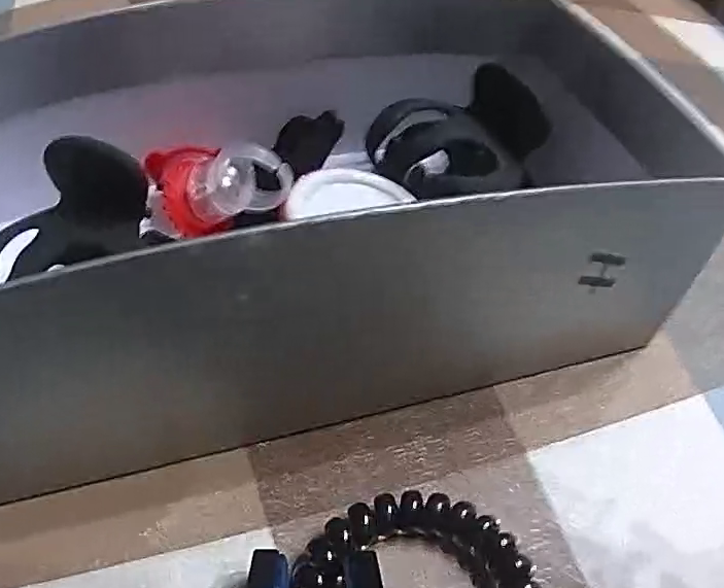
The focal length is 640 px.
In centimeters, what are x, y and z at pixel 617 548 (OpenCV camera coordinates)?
(6.1, 5.7, 13.1)

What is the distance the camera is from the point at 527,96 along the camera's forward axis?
170 mm

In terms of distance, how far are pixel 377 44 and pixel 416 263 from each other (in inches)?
3.91

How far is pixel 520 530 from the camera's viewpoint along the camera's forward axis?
132 mm

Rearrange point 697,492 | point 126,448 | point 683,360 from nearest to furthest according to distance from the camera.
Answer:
point 126,448, point 697,492, point 683,360

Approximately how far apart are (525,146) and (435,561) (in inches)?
4.61

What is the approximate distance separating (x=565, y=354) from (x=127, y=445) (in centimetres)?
10.9

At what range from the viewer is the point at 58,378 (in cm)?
9.8

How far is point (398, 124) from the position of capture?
0.591ft

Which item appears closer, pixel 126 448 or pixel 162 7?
pixel 126 448

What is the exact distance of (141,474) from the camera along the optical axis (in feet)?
0.43

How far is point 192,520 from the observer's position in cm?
12.5

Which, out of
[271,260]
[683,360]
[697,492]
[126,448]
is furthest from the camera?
[683,360]

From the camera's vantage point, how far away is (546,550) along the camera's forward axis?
129mm

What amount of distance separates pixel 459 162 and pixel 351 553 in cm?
11.0

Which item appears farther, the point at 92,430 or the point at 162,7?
the point at 162,7

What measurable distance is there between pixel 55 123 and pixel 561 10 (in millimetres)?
151

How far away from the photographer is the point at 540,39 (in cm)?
18.9

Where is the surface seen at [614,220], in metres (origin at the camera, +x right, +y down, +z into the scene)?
(0.050, -0.016, 0.119)

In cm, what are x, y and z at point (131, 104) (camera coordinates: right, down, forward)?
(-6.3, -5.5, 16.5)

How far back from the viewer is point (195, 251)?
0.295 ft
